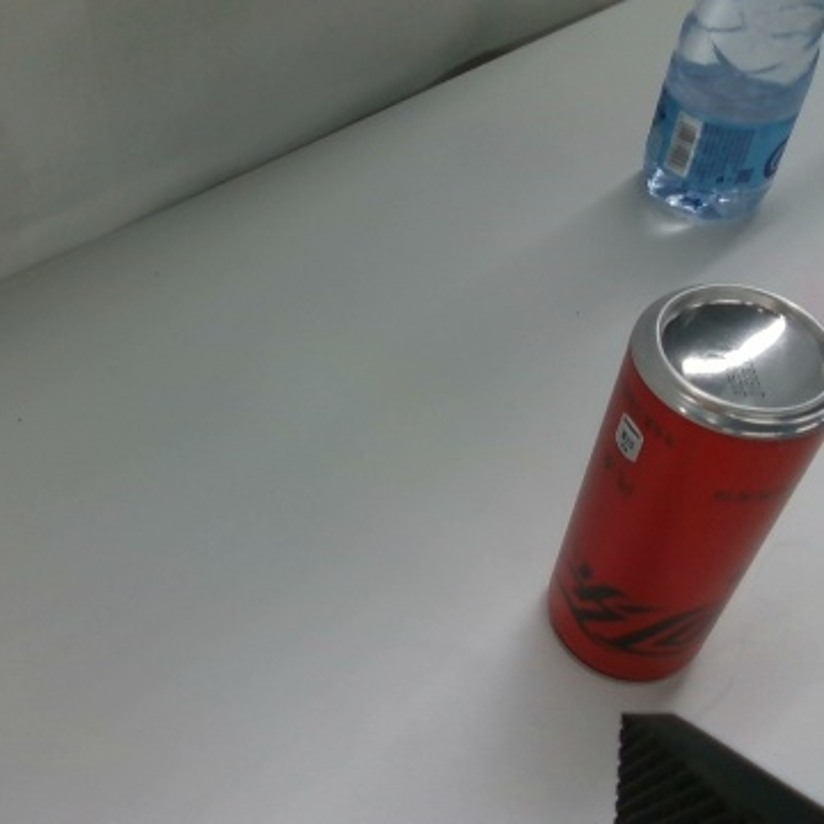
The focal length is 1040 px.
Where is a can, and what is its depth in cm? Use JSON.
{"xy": [731, 390], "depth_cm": 26.6}
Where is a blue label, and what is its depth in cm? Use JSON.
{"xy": [717, 152], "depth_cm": 47.9}
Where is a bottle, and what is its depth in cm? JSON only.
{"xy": [742, 67], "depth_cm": 45.0}
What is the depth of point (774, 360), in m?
0.271
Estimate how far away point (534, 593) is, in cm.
39.2
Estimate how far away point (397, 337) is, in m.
0.473
